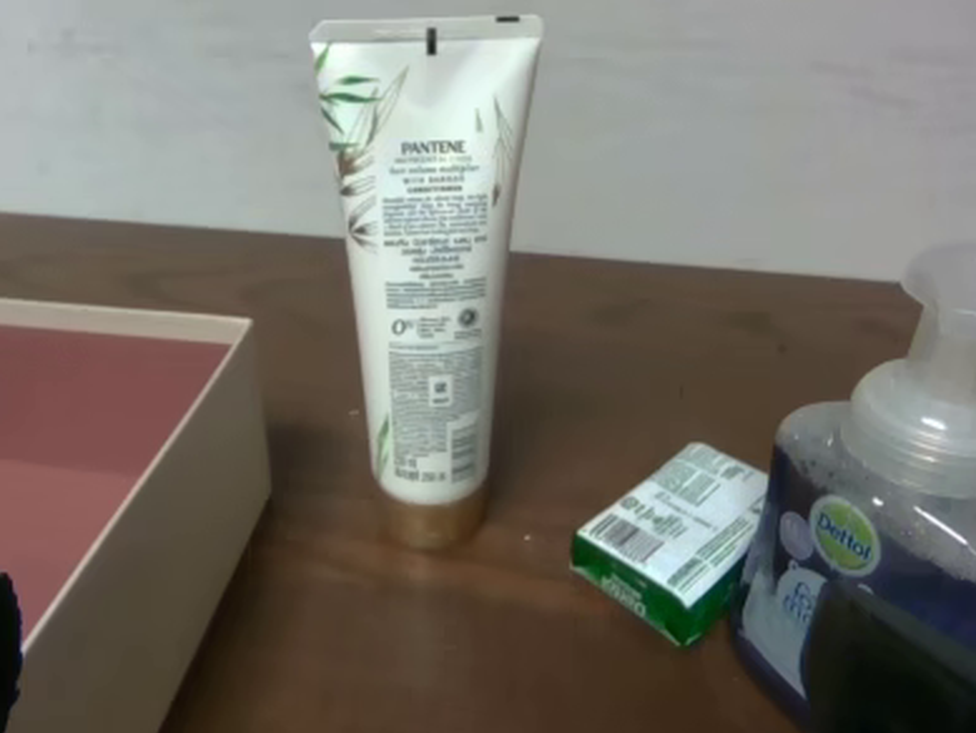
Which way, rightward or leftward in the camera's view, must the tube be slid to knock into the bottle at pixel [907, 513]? rightward
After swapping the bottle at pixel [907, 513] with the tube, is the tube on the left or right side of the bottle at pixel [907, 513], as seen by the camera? right
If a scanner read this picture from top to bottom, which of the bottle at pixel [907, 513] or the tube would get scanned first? the tube
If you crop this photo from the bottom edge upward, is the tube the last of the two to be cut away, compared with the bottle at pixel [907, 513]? yes
